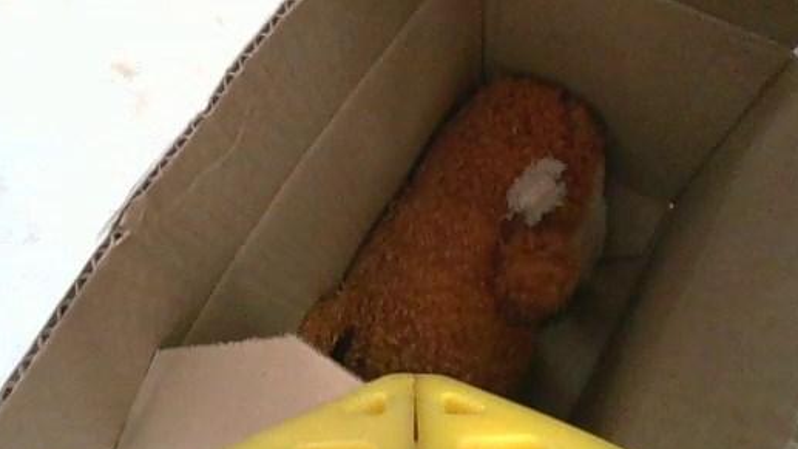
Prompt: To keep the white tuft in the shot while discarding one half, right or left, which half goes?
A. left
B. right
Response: A.

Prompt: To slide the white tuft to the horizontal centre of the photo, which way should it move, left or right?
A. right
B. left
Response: B.

